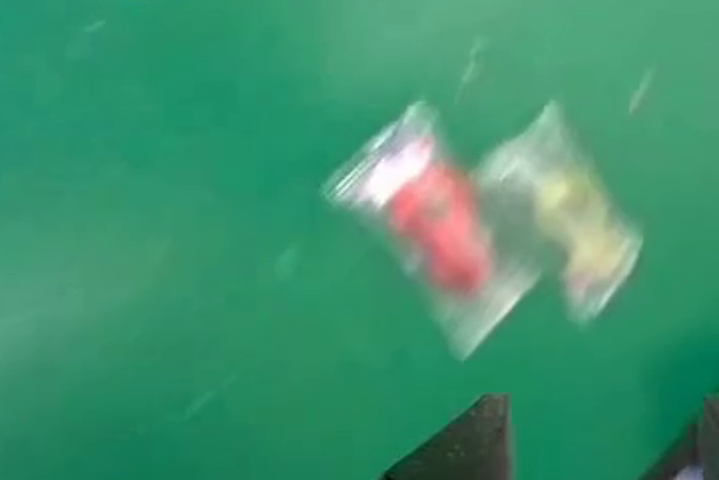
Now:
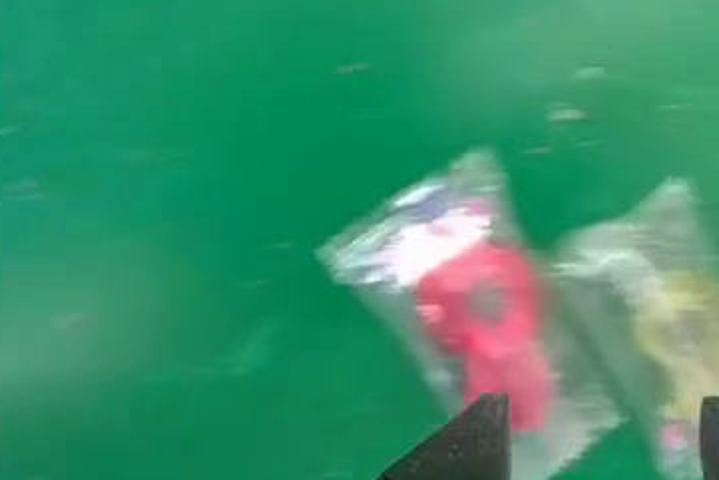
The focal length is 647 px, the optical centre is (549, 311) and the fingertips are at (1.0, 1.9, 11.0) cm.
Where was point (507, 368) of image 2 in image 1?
[457, 255]
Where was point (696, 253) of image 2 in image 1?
[567, 158]
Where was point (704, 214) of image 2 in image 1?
[569, 130]
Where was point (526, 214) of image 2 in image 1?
[455, 145]
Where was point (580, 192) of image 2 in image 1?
[476, 125]
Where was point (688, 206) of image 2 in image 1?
[557, 127]
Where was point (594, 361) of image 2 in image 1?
[511, 242]
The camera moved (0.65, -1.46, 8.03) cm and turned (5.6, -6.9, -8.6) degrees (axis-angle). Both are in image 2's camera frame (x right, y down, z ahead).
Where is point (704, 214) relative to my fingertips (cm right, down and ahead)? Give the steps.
In image 1: (569, 130)
Lens distortion: small
Corrected for the turn = (569, 130) rotated by (-5.6, 6.9, 8.6) degrees = (668, 205)
Shift in x = 668 - 704 = -36 px
Pixels from centre = 668 - 549 = 119 px
Depth = (focal length × move right - pixels from centre × move ahead) / shift = (647 × 0.65 - 119 × 8.03) / (-36) = (420.55 - 955.57) / (-36) = -535.02 / (-36) = 14.9 cm
Right of the camera = (x - centre x) × depth / focal length = (704 - 549) × 14.9 / 647 = 3.6 cm
Down from the camera = (y - centre y) × depth / focal length = (214 - 311) × 14.9 / 647 = -2.2 cm
Offset = (right, down, depth) - fingertips = (3.6, -2.2, 14.9) - (1.0, 1.9, 11.0) = (2.6, -4.1, 3.9) cm
Is that point where the fingertips would close? no
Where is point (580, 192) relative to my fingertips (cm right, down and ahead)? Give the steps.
In image 1: (476, 125)
Lens distortion: small
Corrected for the turn = (476, 125) rotated by (-5.6, 6.9, 8.6) degrees = (578, 189)
Shift in y = 189 - 192 = -3 px, too small to triangulate
Estimated depth ≈ 14.7 cm
Right of the camera = (x - centre x) × depth / focal length = (580 - 549) × 14.7 / 647 = 0.7 cm
Down from the camera = (y - centre y) × depth / focal length = (192 - 311) × 14.7 / 647 = -2.7 cm
Offset = (right, down, depth) - fingertips = (0.7, -2.7, 14.7) - (1.0, 1.9, 11.0) = (-0.3, -4.6, 3.7) cm
Is that point where the fingertips would close? no
